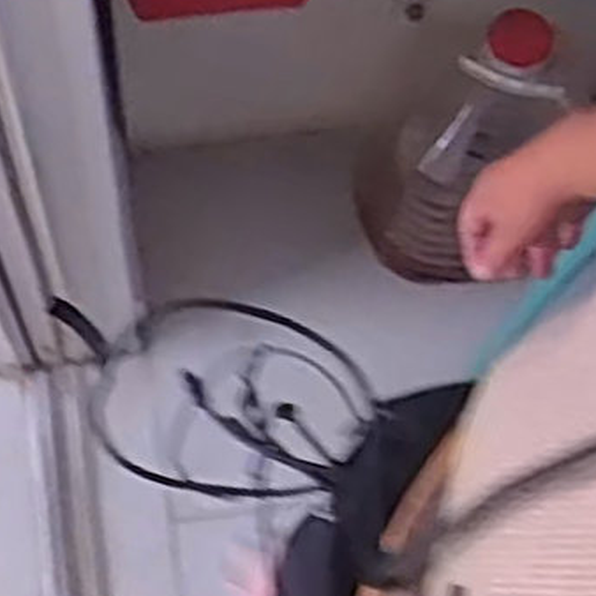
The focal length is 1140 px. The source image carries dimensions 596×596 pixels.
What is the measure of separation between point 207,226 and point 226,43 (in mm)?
365

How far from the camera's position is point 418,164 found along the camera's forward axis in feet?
4.332

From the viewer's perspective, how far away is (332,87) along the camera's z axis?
4.773 ft

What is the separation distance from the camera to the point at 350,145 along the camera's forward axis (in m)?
1.616

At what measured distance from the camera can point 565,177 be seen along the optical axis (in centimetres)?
66.3

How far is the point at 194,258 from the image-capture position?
1602 mm

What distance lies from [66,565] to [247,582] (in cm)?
22.2

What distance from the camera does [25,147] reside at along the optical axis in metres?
0.999

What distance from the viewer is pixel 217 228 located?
162.4 cm

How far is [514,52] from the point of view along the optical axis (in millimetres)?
1227

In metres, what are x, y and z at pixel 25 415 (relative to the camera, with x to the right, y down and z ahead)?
(-0.351, 0.152, 1.458)

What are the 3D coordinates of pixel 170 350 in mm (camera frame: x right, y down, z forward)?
(-165, 67, 1474)

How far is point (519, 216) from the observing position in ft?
2.328

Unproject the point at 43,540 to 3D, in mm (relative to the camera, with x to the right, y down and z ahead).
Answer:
(-313, 298, 1404)
